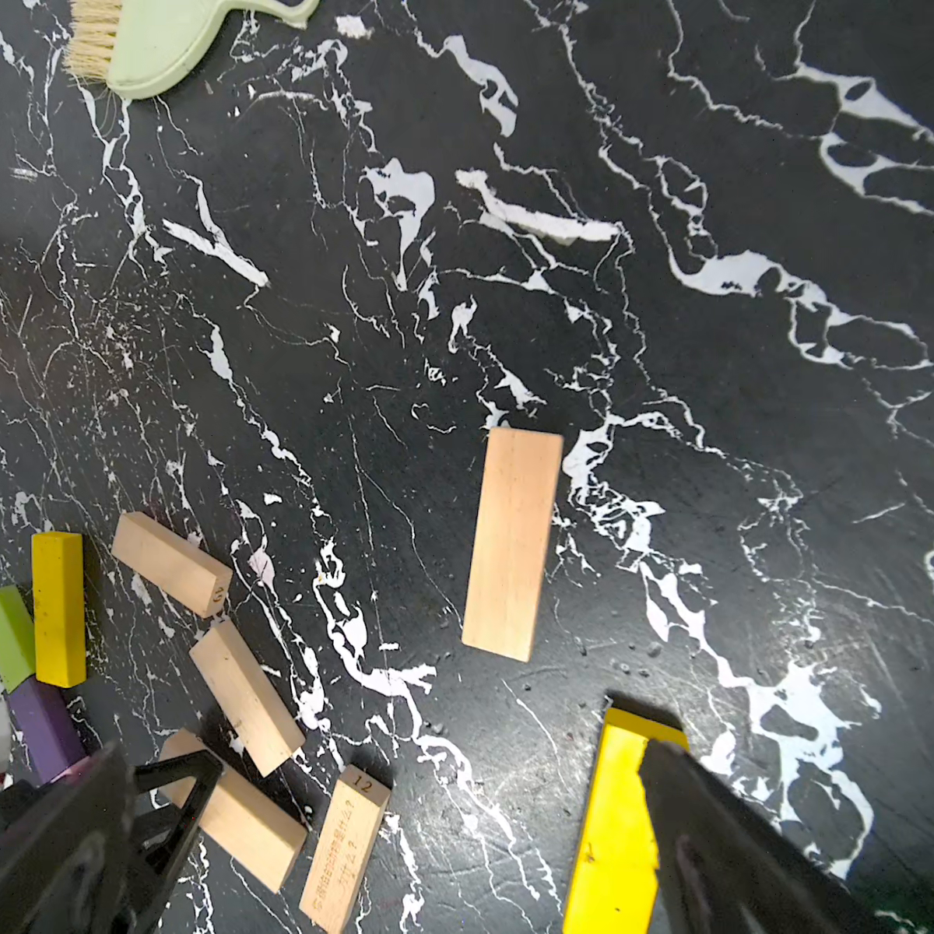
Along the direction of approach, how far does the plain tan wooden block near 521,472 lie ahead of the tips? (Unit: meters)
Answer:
0.131
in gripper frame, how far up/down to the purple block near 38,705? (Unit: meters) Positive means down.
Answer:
0.192
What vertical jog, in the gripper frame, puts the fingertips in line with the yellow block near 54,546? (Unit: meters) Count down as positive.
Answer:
0.098
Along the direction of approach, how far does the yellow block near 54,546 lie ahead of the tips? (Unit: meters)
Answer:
0.211
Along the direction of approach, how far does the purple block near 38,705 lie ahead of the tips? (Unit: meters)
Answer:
0.178
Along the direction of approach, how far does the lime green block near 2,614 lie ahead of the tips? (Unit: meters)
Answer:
0.210
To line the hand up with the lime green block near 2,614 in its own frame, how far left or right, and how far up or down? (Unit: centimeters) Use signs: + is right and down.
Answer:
(-26.5, 14.9)
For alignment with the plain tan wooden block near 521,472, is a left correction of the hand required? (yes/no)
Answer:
no
